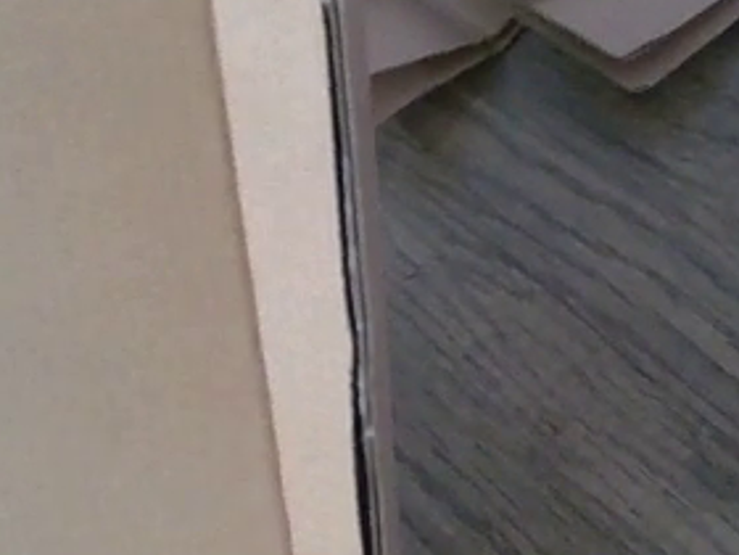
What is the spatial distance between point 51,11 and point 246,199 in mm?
52

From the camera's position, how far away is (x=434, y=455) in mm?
308

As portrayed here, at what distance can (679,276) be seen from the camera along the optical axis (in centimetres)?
29.6

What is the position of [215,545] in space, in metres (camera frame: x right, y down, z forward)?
(-0.035, 0.061, 0.232)

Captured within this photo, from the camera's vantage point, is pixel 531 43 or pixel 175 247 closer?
pixel 175 247

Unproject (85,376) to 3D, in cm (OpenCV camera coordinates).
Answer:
(-6.1, 2.1, 22.0)

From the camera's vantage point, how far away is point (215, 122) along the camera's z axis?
0.687 ft

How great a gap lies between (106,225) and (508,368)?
0.140 meters

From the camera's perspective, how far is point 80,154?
0.209m

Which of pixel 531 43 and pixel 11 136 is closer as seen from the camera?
pixel 11 136

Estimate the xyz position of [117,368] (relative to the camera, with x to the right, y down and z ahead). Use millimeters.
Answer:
(-54, 20, 220)

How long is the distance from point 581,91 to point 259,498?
17.2cm

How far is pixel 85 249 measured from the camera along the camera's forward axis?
0.701 feet

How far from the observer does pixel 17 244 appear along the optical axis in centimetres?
21.2

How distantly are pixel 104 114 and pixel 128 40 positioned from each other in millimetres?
15

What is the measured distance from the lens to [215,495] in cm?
22.9

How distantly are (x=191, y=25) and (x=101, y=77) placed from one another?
21 mm

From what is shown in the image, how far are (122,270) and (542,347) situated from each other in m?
0.138

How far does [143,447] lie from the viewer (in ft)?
0.738

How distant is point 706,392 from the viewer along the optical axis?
0.282 meters
